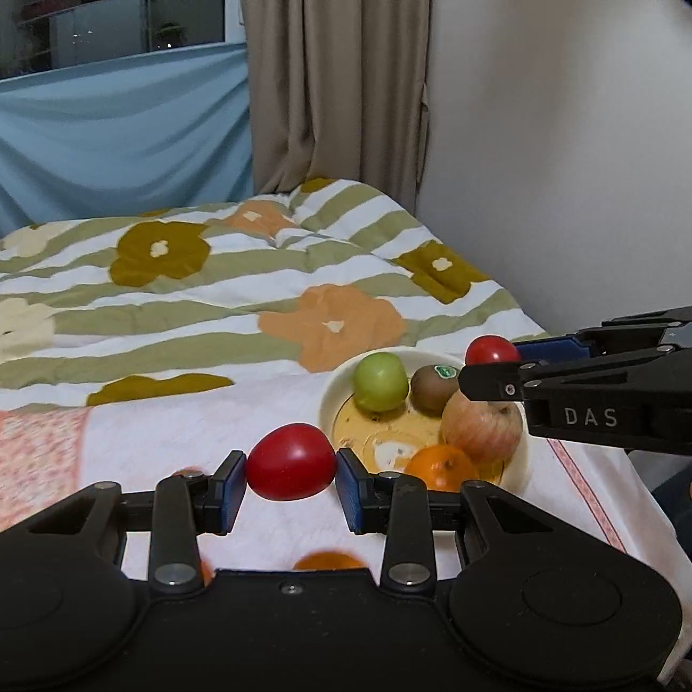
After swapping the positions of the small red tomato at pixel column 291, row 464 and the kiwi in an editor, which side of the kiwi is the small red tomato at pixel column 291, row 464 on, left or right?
right
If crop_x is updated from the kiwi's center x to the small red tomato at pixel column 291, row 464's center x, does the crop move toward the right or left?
left
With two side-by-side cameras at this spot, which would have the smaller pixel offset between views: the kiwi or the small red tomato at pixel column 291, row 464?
the kiwi
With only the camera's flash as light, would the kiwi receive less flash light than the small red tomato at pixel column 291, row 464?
yes
